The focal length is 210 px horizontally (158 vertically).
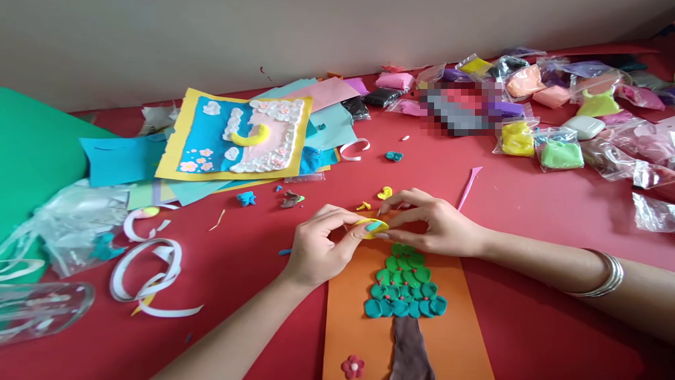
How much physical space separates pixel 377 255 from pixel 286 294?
10.0 cm

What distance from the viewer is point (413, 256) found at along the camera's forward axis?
0.762 feet

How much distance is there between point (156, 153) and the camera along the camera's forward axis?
17.90 inches

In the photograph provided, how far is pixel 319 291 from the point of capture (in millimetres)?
251

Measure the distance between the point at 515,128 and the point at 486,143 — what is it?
0.05m

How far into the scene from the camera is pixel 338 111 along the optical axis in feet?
1.26

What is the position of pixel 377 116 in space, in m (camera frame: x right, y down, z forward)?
(0.073, -0.177, 0.374)

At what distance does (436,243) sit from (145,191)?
455 millimetres

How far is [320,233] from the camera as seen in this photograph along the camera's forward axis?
21.7cm

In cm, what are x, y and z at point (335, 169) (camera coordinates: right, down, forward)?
(-0.1, -4.3, 33.6)

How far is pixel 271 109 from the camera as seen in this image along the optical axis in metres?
0.41

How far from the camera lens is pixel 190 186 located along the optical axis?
402 millimetres

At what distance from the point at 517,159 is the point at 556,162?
0.146 feet

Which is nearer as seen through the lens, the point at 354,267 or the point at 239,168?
the point at 354,267

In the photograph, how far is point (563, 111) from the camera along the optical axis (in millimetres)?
269

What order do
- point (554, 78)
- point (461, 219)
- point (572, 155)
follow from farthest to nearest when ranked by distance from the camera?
point (554, 78) → point (572, 155) → point (461, 219)

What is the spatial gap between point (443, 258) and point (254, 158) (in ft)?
1.11

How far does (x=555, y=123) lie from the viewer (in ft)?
0.87

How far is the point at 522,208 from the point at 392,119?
0.27m

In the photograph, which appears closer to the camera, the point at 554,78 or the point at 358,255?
the point at 358,255

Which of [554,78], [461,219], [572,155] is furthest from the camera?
[554,78]

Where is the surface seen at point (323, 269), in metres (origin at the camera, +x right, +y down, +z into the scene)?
(-0.011, 0.098, 0.212)

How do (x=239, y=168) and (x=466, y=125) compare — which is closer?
(x=466, y=125)
